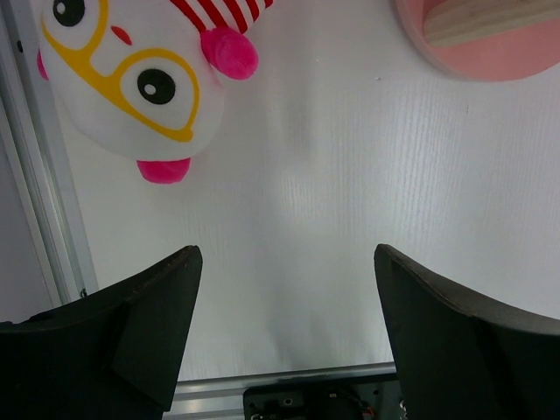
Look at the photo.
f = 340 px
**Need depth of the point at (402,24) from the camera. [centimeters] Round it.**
27

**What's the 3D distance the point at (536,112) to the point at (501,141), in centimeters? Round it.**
4

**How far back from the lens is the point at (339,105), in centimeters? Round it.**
29

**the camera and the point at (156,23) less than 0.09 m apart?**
No.

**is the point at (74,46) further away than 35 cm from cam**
No.

